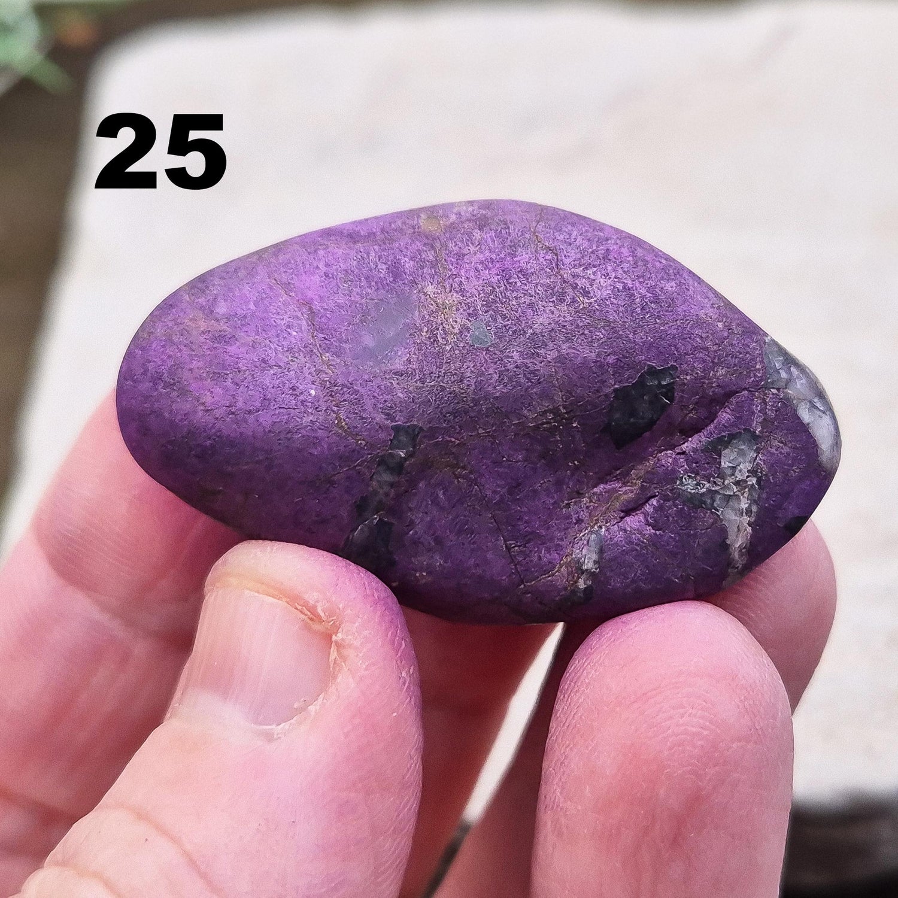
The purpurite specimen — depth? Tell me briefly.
The purpurite specimen lies at roughly 11.0 centimetres from the camera.

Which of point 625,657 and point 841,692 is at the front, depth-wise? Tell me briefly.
The nearer to the camera, of point 625,657 and point 841,692, is point 625,657.

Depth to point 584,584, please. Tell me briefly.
The distance from the camera to point 584,584 is 11.2 centimetres.

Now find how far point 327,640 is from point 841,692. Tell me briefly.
Going straight from point 841,692 to point 327,640 covers 7.3 centimetres.

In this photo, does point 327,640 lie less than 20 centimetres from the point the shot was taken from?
yes

